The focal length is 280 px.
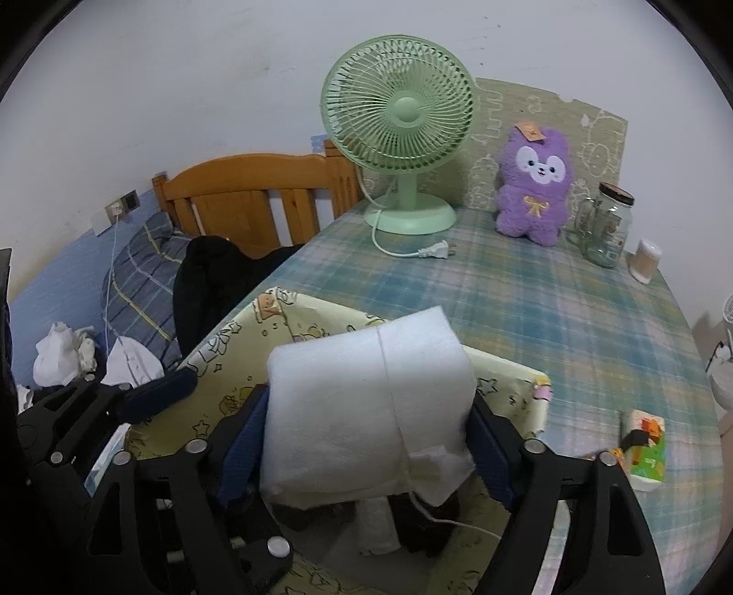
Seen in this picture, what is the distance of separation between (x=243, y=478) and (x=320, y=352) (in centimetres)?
5.9

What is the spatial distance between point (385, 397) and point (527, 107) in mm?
559

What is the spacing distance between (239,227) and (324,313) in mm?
810

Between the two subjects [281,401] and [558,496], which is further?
[281,401]

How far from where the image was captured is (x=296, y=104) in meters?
0.51

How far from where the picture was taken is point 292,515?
0.485 ft

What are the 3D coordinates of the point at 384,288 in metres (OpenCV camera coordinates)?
(0.025, -0.033, 0.350)

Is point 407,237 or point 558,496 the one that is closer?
point 558,496

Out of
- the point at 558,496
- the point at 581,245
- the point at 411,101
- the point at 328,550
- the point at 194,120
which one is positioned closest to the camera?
the point at 558,496

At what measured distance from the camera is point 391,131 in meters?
0.31

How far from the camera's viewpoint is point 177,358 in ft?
2.14

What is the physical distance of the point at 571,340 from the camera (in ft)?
0.85

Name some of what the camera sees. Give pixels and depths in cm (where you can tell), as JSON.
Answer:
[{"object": "yellow cartoon-print fabric bin", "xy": [238, 333], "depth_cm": 17.8}, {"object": "small colourful box", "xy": [646, 448]}, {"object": "purple plush toy", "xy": [536, 187], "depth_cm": 36.4}, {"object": "white foam roll", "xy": [367, 402], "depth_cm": 9.5}]

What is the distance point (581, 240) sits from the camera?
39.7 centimetres

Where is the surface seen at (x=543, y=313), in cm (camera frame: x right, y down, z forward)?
(21.8, -0.2, 29.4)

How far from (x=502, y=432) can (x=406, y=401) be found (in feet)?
0.11

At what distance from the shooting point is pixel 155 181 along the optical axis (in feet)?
2.81

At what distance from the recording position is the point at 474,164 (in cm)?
47.2
